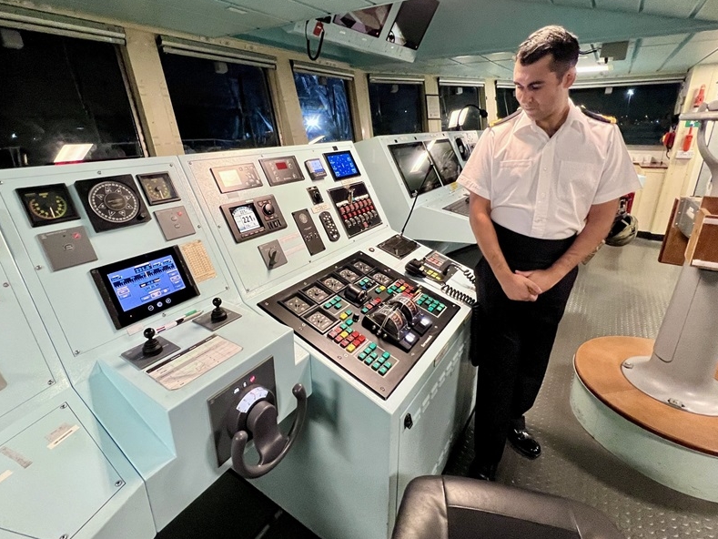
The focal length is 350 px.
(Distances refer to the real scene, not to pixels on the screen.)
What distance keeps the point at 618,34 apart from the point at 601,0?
1.37 ft

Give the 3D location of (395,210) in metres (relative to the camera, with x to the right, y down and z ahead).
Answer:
(0.24, -0.41, 2.34)

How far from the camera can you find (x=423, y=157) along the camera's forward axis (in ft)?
8.67

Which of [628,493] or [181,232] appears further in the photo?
[628,493]

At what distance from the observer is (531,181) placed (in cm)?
127

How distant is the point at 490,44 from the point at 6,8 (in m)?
2.97

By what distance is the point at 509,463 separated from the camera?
1.78 meters

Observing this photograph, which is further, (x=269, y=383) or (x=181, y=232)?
(x=181, y=232)

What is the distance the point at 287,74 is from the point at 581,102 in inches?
221

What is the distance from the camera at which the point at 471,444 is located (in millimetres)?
1870

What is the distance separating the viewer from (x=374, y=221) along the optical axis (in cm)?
187

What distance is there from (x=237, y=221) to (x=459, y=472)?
4.97 feet

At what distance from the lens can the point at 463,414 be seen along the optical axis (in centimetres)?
180

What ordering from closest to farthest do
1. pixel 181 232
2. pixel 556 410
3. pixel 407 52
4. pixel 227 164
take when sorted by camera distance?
pixel 181 232, pixel 227 164, pixel 556 410, pixel 407 52

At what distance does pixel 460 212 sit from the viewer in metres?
2.43

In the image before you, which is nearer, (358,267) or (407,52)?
(358,267)

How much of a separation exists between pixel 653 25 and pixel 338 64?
7.82ft

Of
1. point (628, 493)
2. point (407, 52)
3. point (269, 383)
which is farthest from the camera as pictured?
point (407, 52)

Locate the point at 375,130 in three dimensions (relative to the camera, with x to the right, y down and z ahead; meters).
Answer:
(0.18, -1.62, 3.93)

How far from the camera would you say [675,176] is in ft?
16.0

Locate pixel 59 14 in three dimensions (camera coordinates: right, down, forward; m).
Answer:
(-1.46, -1.24, 1.57)

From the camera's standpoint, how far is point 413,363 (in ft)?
3.76

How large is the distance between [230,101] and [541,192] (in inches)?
91.3
